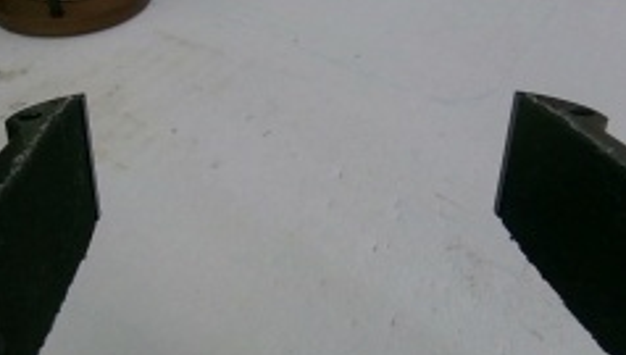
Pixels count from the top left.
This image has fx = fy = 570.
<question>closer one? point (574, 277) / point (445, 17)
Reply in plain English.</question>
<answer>Of the two, point (574, 277) and point (445, 17), the one nearest the camera is point (574, 277).</answer>
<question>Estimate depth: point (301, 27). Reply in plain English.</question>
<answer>Along the camera's viewing axis, point (301, 27) is 348 mm out.</answer>
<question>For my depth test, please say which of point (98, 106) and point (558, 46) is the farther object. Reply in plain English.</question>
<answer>Between point (558, 46) and point (98, 106), the one that lies farther from the camera is point (558, 46).</answer>
